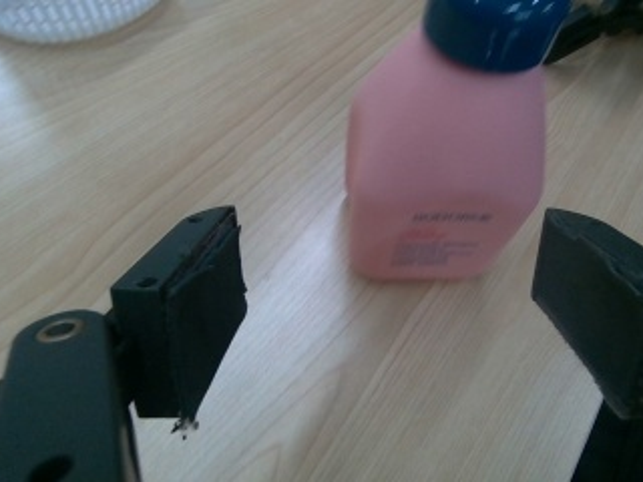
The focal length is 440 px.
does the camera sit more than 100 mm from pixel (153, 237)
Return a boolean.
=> True
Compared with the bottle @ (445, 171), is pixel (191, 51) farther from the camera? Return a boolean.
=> True
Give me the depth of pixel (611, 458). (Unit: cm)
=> 18.4 cm
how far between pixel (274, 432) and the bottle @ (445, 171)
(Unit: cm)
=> 12.1 cm
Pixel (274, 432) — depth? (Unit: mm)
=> 175 mm
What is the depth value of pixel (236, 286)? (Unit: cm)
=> 10.5 cm
